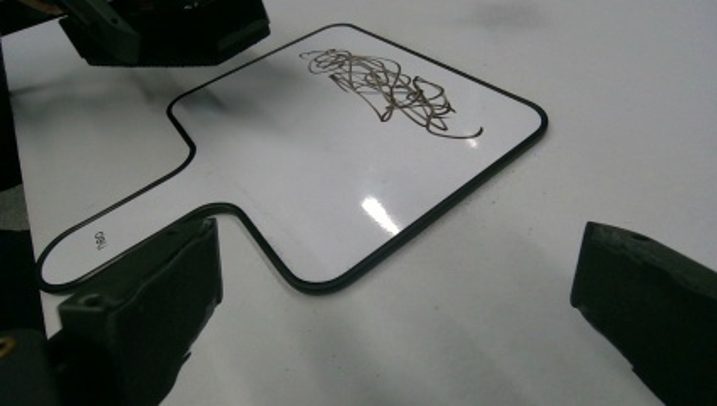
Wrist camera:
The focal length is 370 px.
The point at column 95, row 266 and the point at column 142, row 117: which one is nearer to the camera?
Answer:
The point at column 95, row 266.
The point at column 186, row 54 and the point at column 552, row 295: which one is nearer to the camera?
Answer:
The point at column 552, row 295.
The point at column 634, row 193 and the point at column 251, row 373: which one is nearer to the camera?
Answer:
The point at column 251, row 373.
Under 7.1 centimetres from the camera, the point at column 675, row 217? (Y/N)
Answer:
N.
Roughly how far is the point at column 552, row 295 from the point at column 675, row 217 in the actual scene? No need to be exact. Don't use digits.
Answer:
Seven centimetres.
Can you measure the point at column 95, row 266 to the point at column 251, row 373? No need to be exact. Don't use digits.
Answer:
Ten centimetres.
